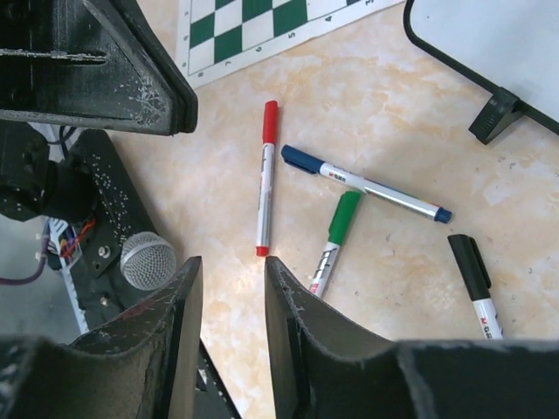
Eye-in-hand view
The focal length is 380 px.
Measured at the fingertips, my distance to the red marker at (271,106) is 23cm.
